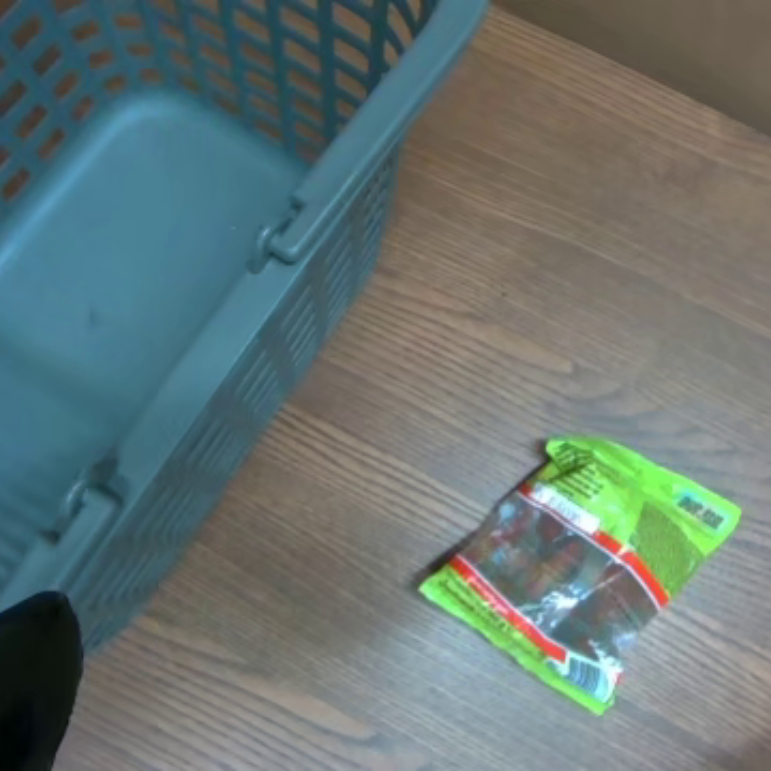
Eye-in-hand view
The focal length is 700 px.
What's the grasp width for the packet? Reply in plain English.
The estimated width of the packet is 0.118 metres.
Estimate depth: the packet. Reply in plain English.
Seen from the camera, the packet lies at a depth of 0.443 metres.
